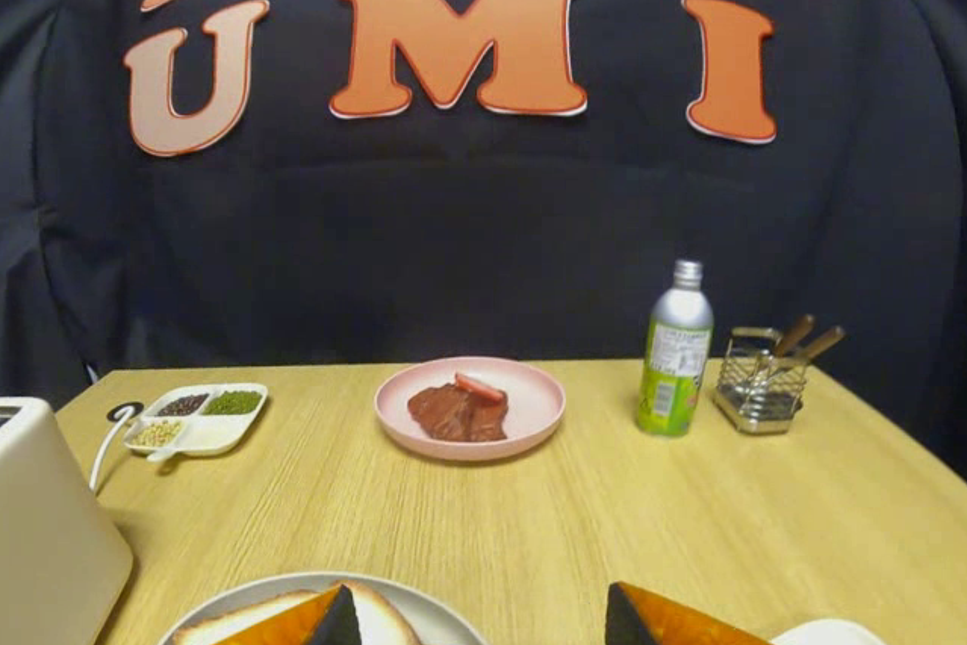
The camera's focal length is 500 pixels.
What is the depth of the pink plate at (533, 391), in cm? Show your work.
Real size ≈ 21.1 cm
Edges: (376, 409), (563, 409)
Apparent size = 563 - 376 = 187 px
Distance = focal length · real size / apparent size = 500 · 21.1 / 187 = 56.4 cm
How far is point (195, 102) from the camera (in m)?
0.593
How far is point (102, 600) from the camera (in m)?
0.237
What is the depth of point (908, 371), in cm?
70.4
